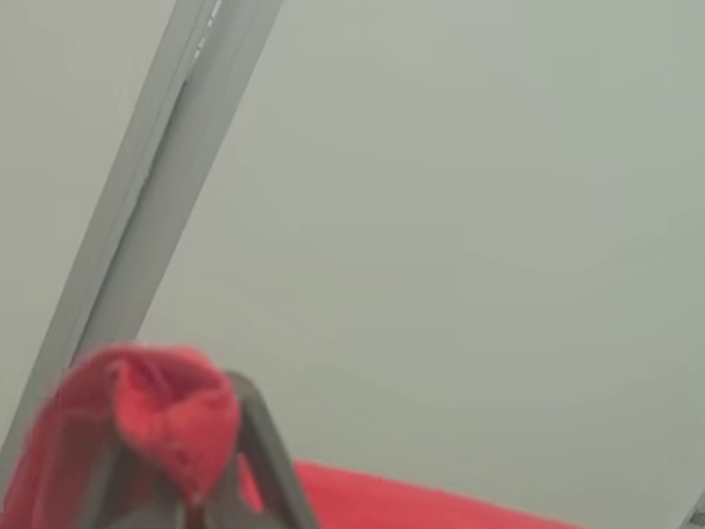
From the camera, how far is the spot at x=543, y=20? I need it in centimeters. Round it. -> 79 cm.
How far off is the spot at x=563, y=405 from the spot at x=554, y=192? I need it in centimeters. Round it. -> 29 cm.
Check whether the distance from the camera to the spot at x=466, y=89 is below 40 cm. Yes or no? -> No.
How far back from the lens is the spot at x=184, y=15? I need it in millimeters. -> 587 mm.
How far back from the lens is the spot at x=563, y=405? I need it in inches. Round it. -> 42 in.
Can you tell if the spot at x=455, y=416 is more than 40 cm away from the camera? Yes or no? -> Yes.
